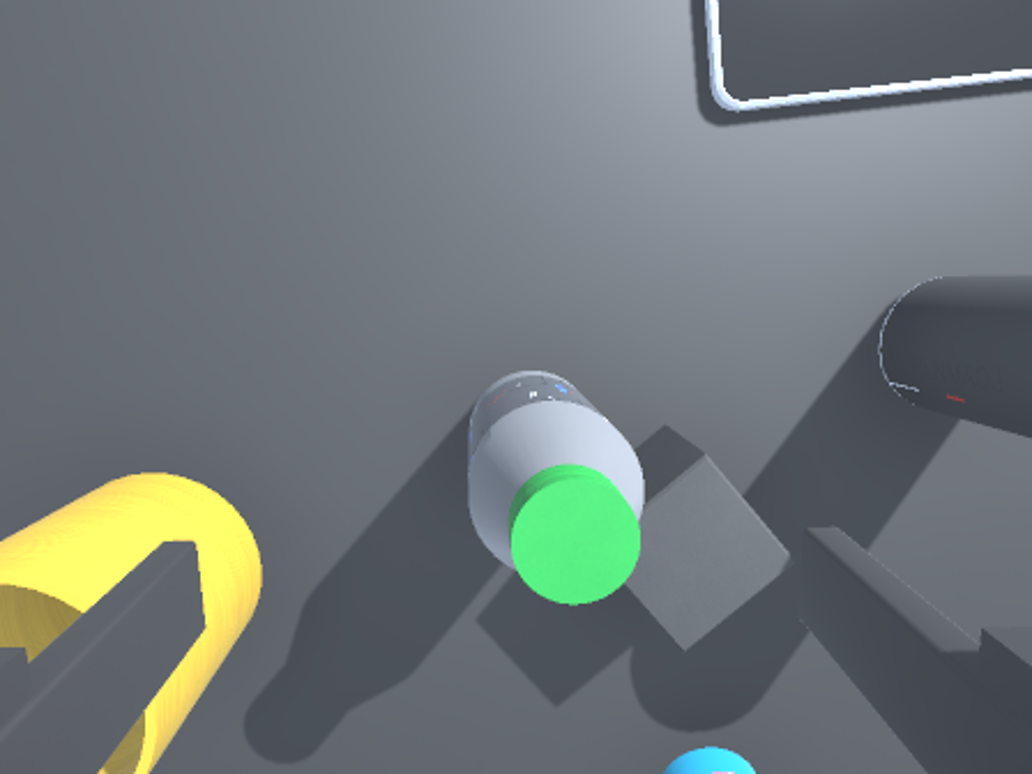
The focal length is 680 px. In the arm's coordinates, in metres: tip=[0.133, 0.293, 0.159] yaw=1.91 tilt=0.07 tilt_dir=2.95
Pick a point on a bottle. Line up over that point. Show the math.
Bottle: pixel (556, 496)
Spot straight below the gripper: (489, 472)
Error right in the image ~ 0.014 m
Error up in the image ~ 0.001 m
Image right, in the arm's axes = (cos(yaw), sin(yaw)) = (cos(1.91), sin(1.91)) = (-0.333, 0.943)
Image up, in the arm's axes = (-sin(yaw), cos(yaw)) = (-0.943, -0.333)
Move = error right * image right + error up * image up = 0.014 * (-0.333, 0.943) + 0.001 * (-0.943, -0.333) = (-0.006, 0.013) m
New position = tip + move = (0.133, 0.293) + (-0.006, 0.013) = (0.127, 0.306) m
Length of the move = sqrt((-0.006)**2 + 0.013**2) = 0.014 m
Lined up to begin with (within 0.02 m)? 0.014 < 0.02, so yes
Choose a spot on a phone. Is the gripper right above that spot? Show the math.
Phone: pixel (885, 10)
Spot straight below the gripper: (489, 472)
Error right in the image ~ 0.150 m
Error up in the image ~ 0.144 m
Image right, in the arm's axes = (cos(yaw), sin(yaw)) = (cos(1.91), sin(1.91)) = (-0.333, 0.943)
Image up, in the arm's axes = (-sin(yaw), cos(yaw)) = (-0.943, -0.333)
Move = error right * image right + error up * image up = 0.150 * (-0.333, 0.943) + 0.144 * (-0.943, -0.333) = (-0.186, 0.093) m
New position = tip + move = (0.133, 0.293) + (-0.186, 0.093) = (-0.053, 0.386) m
Length of the move = sqrt((-0.186)**2 + 0.093**2) = 0.208 m
Lined up (within 0.02 m)? 0.208 >= 0.02, so no
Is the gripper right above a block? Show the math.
Block: pixel (696, 542)
Spot straight below the gripper: (489, 472)
Error right in the image ~ 0.070 m
Error up in the image ~ -0.037 m
Image right, in the arm's axes = (cos(yaw), sin(yaw)) = (cos(1.91), sin(1.91)) = (-0.333, 0.943)
Image up, in the arm's axes = (-sin(yaw), cos(yaw)) = (-0.943, -0.333)
Move = error right * image right + error up * image up = 0.070 * (-0.333, 0.943) + (-0.037) * (-0.943, -0.333) = (0.012, 0.078) m
New position = tip + move = (0.133, 0.293) + (0.012, 0.078) = (0.145, 0.371) m
Length of the move = sqrt(0.012**2 + 0.078**2) = 0.079 m
Lined up (within 0.02 m)? 0.079 >= 0.02, so no
